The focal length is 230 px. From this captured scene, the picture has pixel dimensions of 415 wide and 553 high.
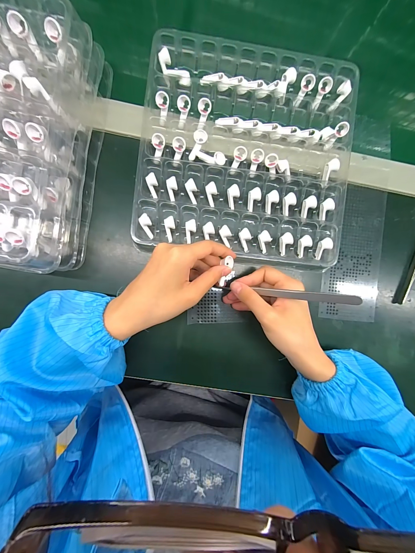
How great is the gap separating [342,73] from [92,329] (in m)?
0.41

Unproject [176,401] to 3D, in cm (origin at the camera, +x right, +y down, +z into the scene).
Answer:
(-5.7, 22.9, 42.0)

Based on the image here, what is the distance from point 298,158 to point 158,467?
0.40 metres

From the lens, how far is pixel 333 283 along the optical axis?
0.31 meters

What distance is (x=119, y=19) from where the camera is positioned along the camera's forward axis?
0.41 meters

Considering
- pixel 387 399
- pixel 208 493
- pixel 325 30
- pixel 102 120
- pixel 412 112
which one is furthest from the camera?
pixel 412 112

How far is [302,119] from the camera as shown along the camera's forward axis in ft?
0.95

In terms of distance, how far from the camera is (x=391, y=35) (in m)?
0.39

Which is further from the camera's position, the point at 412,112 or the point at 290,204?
the point at 412,112

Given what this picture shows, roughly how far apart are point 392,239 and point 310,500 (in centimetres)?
32.6

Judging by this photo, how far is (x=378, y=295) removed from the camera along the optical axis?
0.31m

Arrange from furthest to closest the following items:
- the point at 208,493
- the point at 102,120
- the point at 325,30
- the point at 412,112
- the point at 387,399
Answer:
the point at 412,112 → the point at 325,30 → the point at 102,120 → the point at 208,493 → the point at 387,399

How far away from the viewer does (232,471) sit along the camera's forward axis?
0.28 meters

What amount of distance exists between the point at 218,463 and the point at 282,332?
199 millimetres

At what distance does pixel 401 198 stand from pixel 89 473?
19.45 inches

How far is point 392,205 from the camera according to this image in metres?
0.31

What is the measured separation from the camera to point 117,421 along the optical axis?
11.30 inches

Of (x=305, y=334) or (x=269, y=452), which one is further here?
(x=269, y=452)

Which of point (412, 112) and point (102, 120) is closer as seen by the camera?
point (102, 120)

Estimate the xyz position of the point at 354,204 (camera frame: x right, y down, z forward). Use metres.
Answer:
(0.199, -0.097, 0.309)

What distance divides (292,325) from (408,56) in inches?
21.68

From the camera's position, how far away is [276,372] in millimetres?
306

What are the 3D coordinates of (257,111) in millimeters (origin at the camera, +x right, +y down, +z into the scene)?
(62, -205, 284)
